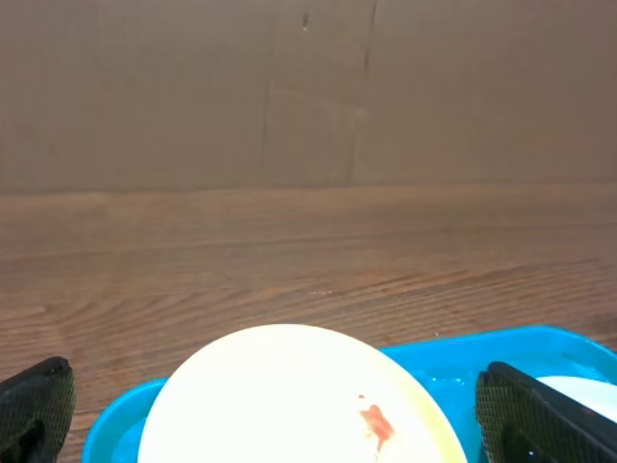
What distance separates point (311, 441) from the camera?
261 mm

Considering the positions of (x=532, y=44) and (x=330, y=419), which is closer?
(x=330, y=419)

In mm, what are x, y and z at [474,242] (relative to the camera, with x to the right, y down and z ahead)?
(215, 14, 560)

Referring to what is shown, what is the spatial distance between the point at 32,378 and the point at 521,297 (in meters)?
0.474

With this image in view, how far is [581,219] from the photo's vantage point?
0.671 metres

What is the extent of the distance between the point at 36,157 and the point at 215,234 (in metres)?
0.271

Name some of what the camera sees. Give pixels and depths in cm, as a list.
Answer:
- cardboard wall (275, 90): 59.2 cm

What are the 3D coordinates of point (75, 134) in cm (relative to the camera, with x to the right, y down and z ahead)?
(-31.2, -13.0, 53.3)

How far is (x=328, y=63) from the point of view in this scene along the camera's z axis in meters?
0.598

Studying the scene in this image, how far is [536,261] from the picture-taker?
53.2 centimetres

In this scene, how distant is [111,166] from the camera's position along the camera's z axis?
1.855 feet

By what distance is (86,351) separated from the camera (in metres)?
0.316

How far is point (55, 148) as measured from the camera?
1.748 feet

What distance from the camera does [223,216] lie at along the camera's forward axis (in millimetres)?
548

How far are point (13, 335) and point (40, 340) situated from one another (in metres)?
0.025

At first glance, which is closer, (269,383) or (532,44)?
(269,383)

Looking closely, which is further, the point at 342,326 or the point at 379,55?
the point at 379,55

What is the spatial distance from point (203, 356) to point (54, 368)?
7.75 inches
